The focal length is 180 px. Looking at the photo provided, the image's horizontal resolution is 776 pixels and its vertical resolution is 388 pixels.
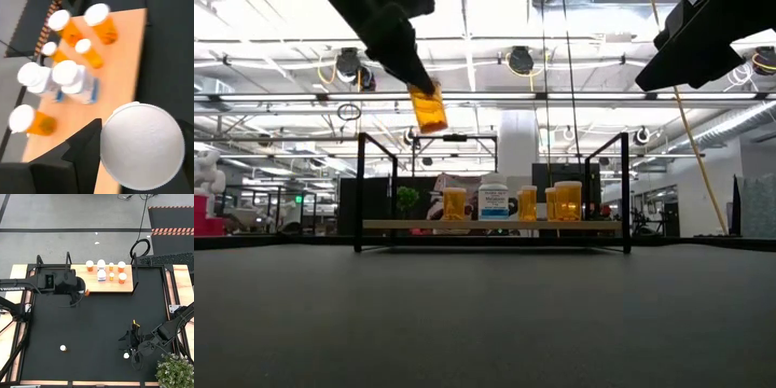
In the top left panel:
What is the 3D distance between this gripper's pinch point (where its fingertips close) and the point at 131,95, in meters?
0.200

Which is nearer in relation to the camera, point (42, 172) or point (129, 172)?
point (42, 172)

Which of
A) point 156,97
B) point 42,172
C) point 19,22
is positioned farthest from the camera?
point 19,22

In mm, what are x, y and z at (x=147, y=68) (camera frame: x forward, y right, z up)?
(359, 107, 60)

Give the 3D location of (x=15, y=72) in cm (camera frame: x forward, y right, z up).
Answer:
(194.4, -82.4, 24.8)

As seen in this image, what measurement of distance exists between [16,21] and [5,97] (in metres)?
1.014

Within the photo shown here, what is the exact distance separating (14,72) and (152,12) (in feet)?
5.993

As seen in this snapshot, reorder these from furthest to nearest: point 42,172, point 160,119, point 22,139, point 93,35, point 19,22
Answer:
point 19,22 → point 22,139 → point 93,35 → point 160,119 → point 42,172

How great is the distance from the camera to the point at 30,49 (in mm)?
1974

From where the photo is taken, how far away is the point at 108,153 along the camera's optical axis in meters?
0.091

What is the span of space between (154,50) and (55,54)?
0.671ft

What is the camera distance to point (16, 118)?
0.994 ft

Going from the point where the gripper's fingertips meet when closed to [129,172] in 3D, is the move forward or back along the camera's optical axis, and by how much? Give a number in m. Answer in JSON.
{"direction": "back", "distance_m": 0.020}

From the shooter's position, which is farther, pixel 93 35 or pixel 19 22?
pixel 19 22

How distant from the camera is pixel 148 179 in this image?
8.4 centimetres

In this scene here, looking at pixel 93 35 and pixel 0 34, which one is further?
pixel 0 34

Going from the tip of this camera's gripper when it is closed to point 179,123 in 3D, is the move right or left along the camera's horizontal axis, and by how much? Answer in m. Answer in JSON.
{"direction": "right", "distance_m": 0.019}

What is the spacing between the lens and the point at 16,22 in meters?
2.289

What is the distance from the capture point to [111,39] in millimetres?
354

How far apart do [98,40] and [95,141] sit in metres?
0.327

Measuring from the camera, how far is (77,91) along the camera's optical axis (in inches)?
11.16

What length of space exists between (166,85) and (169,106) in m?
0.043

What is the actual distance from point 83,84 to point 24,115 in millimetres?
107

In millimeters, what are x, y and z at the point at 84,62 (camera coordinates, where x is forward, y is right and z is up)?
(375, -24, 72)

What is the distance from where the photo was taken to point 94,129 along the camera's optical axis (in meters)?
0.090

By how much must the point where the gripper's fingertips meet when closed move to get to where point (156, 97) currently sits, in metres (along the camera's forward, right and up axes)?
(0.221, 0.090, 0.019)

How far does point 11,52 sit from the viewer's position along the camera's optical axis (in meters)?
2.121
